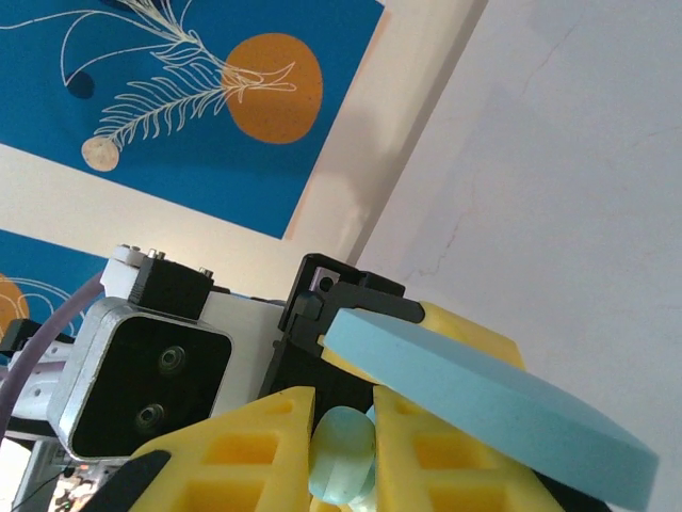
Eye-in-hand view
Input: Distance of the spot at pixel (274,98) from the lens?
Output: Approx. 25.7 in.
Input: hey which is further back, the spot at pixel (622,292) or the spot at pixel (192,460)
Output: The spot at pixel (622,292).
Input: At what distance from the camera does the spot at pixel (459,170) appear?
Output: Approx. 22.6 in.
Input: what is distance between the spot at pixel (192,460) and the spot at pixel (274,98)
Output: Approx. 25.9 in.
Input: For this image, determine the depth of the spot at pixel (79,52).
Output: Approx. 21.9 in.
